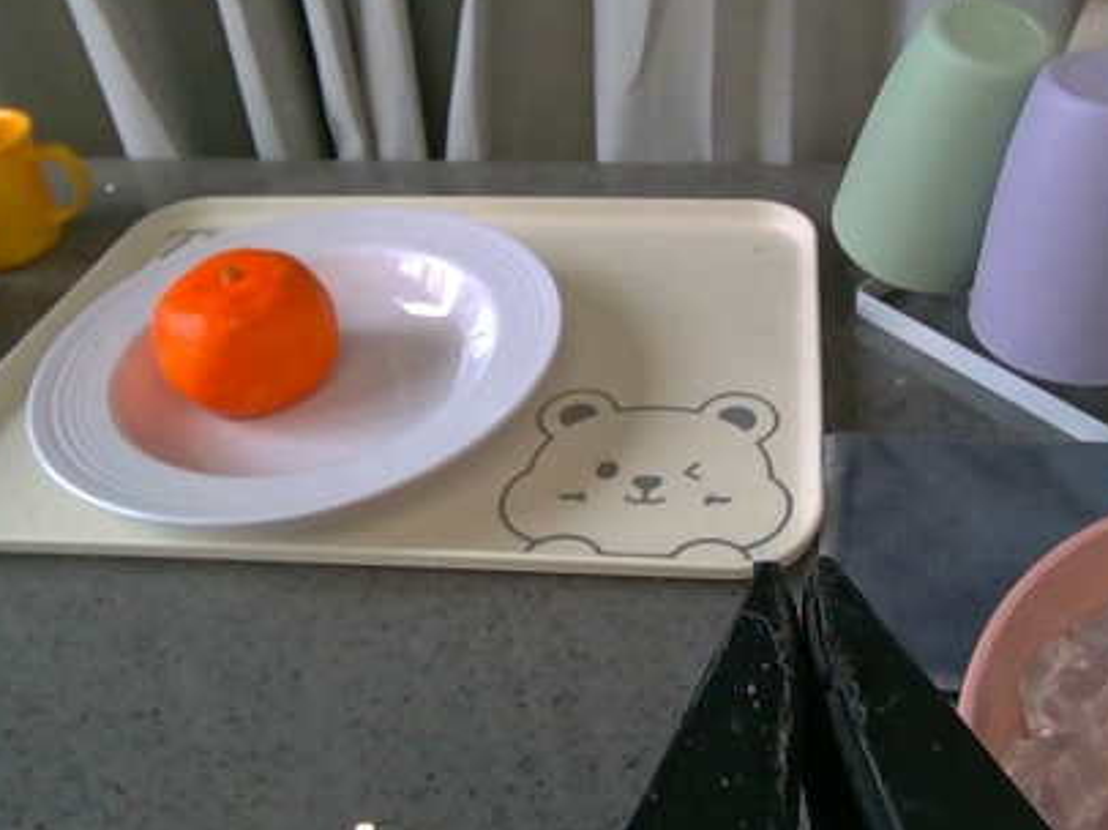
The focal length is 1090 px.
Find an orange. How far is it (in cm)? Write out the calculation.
Location: (246, 328)
Opposite edges: (246, 249), (246, 416)
Size in pixels = 416 - 249 = 167 px
Actual size ≈ 7.2 cm
Depth = focal length × actual size / size in pixels = 1090 × 7.2 / 167 = 47.0 cm
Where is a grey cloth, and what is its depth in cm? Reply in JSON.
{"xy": [937, 520], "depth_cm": 39.8}
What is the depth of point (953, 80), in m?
0.40
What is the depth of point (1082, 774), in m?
0.26
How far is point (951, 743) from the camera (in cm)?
7.5
